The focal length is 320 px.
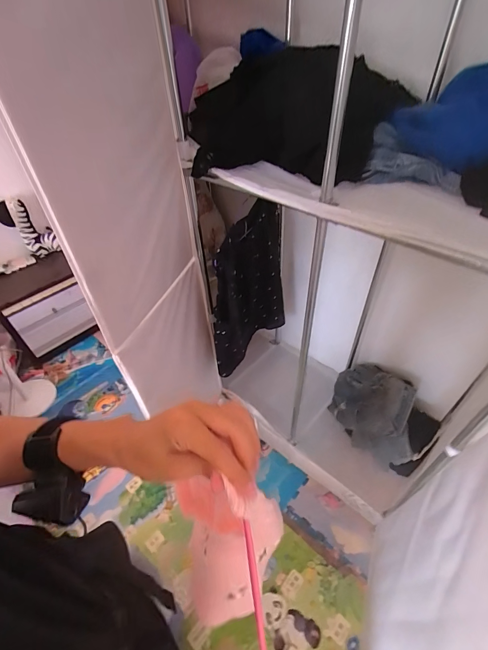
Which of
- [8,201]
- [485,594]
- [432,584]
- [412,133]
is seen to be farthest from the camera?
[8,201]

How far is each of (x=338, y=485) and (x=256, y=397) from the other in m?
0.523

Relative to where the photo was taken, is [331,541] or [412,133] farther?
[331,541]

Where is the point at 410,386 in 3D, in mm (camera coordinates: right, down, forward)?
(596, 218, 1146)

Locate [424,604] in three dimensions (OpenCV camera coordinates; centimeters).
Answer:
(35.2, 54.8, 62.7)

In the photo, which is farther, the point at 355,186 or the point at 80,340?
the point at 80,340

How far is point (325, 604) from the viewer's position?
104.2cm

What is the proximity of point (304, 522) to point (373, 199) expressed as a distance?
1.161m

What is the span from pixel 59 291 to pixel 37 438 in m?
1.603

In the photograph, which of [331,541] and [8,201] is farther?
[8,201]

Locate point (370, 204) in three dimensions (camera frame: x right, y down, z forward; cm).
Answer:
(23.5, -22.5, 59.6)

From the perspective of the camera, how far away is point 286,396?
1.530 m

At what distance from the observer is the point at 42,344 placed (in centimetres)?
176.7

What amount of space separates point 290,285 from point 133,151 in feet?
2.712

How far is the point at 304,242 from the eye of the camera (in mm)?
1225

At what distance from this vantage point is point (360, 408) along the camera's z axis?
4.028 feet

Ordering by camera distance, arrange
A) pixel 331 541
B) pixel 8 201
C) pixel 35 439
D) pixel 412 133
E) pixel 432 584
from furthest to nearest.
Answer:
1. pixel 8 201
2. pixel 331 541
3. pixel 412 133
4. pixel 432 584
5. pixel 35 439

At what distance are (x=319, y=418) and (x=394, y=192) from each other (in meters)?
0.981

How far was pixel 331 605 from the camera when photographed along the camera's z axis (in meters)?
1.039

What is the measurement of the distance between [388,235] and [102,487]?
4.697ft

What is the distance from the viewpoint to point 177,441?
267 mm

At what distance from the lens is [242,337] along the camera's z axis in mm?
1191

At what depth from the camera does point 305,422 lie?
1378 millimetres
